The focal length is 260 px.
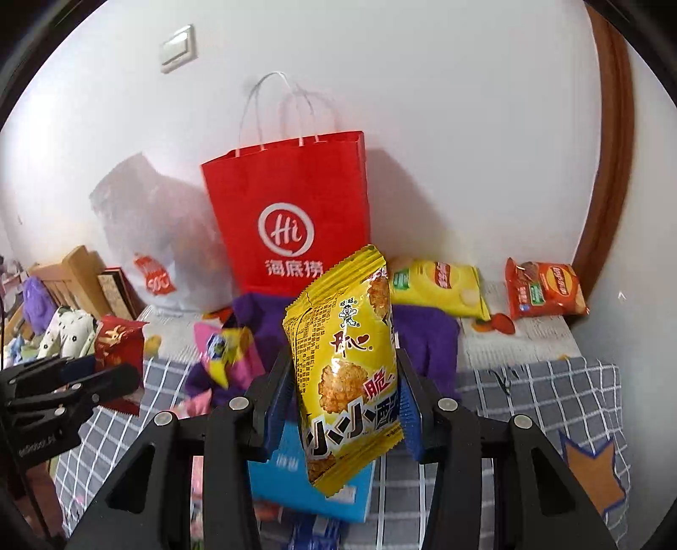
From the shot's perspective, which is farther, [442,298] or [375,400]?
[442,298]

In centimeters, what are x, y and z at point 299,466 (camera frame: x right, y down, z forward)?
(-3.9, 16.0, 19.3)

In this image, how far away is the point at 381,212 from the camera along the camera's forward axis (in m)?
0.43

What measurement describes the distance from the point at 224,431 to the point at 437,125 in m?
0.43

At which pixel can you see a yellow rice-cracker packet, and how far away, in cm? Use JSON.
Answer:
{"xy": [347, 359], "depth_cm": 8.5}

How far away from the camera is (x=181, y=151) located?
387 millimetres

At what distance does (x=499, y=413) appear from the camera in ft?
0.84

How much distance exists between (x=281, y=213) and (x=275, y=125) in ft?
0.54

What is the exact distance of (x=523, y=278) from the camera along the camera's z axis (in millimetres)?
390

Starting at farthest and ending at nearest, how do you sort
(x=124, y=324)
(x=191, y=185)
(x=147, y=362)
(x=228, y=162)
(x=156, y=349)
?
(x=191, y=185) > (x=156, y=349) > (x=147, y=362) > (x=228, y=162) > (x=124, y=324)

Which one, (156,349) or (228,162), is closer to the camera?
(228,162)

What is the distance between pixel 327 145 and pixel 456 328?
0.985 ft

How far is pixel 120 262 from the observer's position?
39.1 centimetres

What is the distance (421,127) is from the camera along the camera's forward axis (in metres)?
0.33

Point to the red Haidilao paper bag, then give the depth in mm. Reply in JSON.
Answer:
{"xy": [292, 211], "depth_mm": 332}

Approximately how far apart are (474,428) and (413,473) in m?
0.23

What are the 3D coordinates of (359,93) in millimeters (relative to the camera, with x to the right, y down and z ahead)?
(23, -291, 311)

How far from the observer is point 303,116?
0.34m

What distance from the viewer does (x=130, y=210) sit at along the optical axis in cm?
28.9
